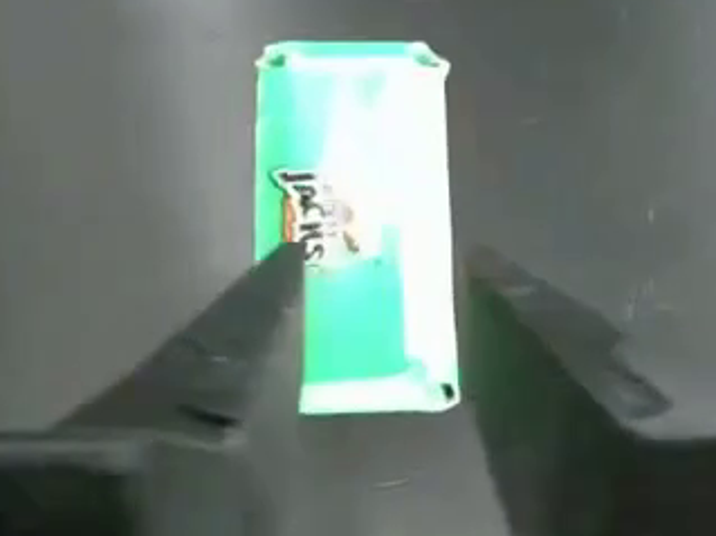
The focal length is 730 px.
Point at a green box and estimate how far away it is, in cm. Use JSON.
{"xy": [349, 191], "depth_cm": 14.3}
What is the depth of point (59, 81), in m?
0.28
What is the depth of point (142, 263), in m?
0.27
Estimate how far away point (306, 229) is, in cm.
14.1
